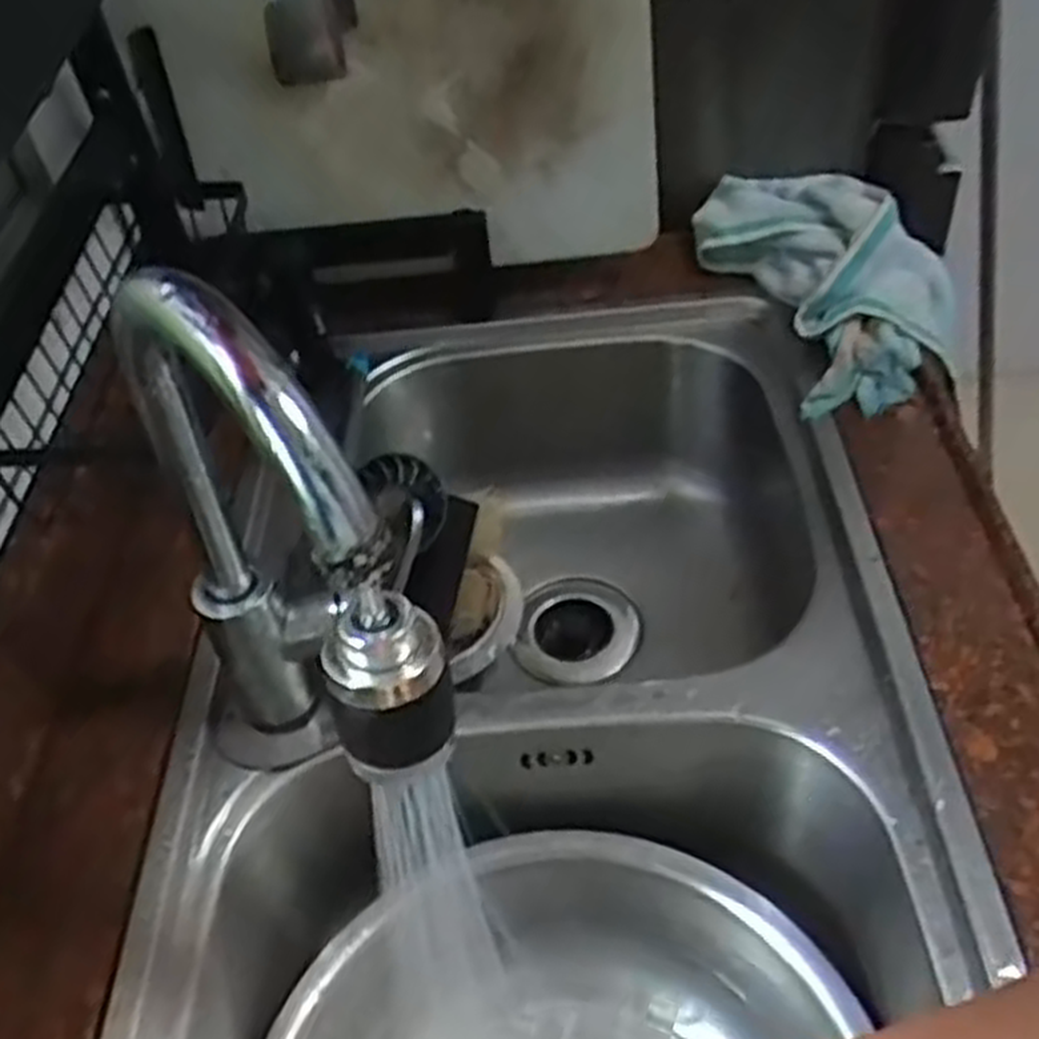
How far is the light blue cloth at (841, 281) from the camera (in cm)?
80.0
